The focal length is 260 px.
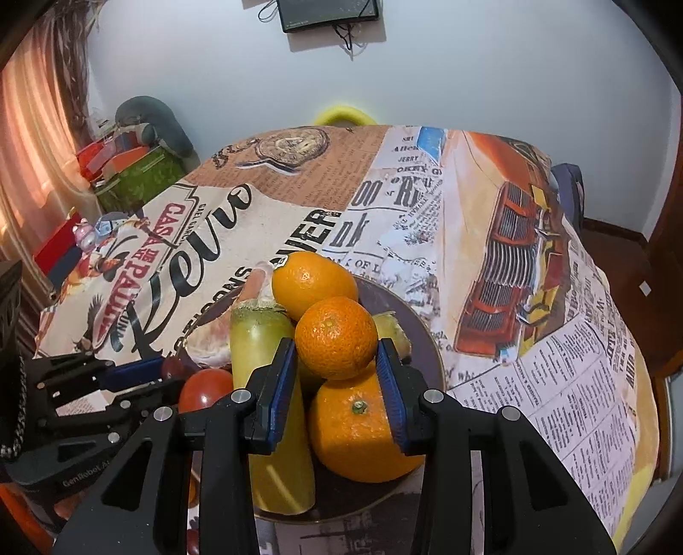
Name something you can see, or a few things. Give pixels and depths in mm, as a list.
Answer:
- small mandarin [336,337]: 102 mm

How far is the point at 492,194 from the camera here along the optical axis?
263mm

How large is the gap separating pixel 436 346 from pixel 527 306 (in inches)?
4.01

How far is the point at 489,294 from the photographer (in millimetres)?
201

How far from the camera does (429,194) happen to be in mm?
296

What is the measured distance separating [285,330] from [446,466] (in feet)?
0.336

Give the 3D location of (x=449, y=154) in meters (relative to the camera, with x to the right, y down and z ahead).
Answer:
(0.171, -0.189, 0.330)

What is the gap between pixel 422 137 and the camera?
1.235 feet

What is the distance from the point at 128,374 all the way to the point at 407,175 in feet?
1.224

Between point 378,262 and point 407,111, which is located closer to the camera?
point 378,262

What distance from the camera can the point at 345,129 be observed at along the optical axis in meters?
0.450

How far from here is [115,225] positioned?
505 millimetres

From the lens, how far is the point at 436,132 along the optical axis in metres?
0.373

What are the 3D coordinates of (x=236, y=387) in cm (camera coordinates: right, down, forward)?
(-5.1, 5.5, 12.4)

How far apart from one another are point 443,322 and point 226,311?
172 millimetres

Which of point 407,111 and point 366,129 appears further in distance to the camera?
point 407,111

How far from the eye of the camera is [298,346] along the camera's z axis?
0.112m

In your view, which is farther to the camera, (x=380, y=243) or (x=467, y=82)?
(x=467, y=82)
